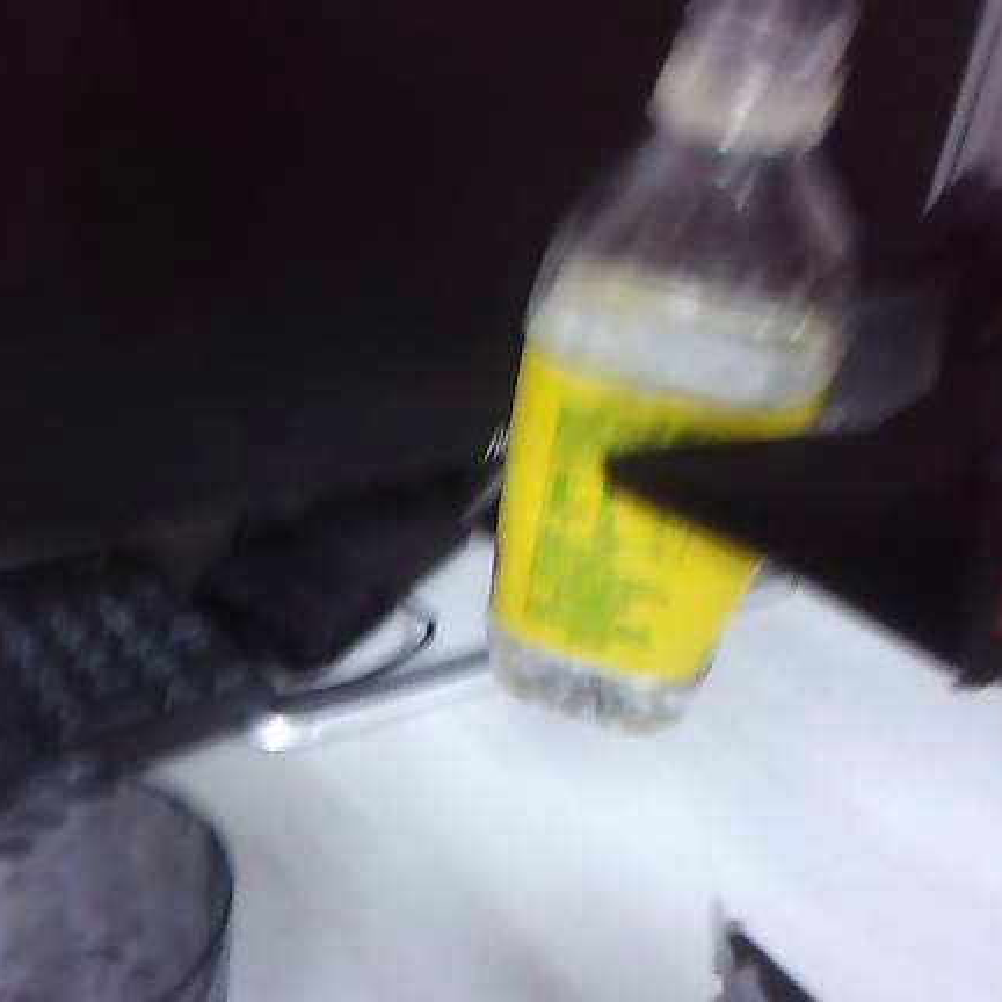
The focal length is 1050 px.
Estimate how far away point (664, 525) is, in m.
0.234
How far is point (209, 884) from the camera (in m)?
0.234
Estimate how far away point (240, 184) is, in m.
0.337
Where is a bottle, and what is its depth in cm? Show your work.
Location: (692, 288)
Edges: (526, 327), (828, 380)
Apparent span = √((828 − 526)² + (380 − 327)²) = 307 px
True span ≈ 6.2 cm
Distance from the camera = focal length × true span / apparent span = 1050 × 6.2 / 307 = 21.2 cm
